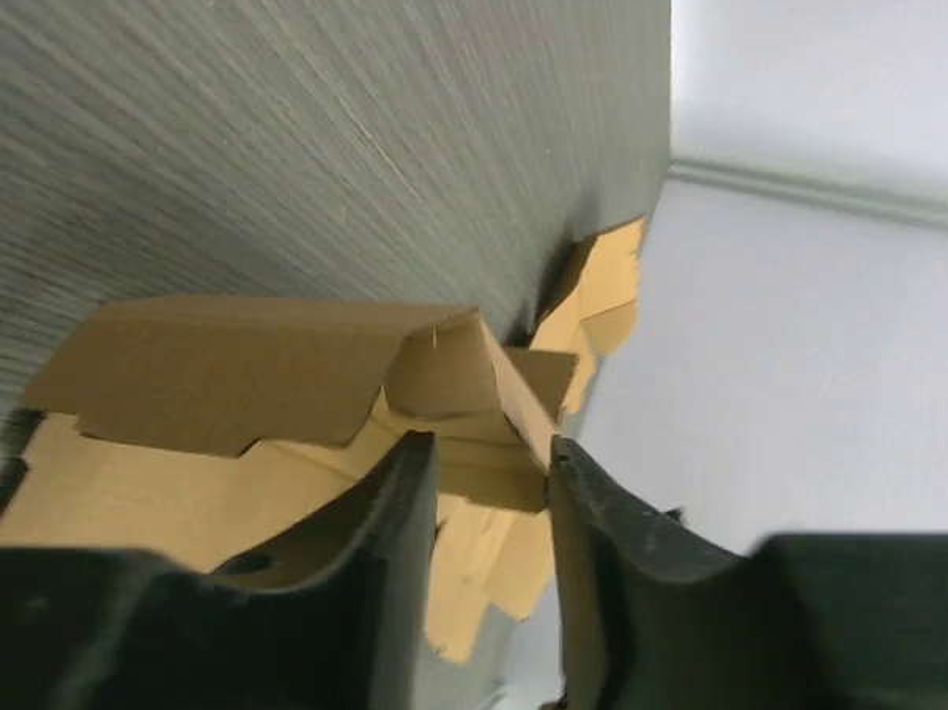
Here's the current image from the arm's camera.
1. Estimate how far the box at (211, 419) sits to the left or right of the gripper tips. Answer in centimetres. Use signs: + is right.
-5
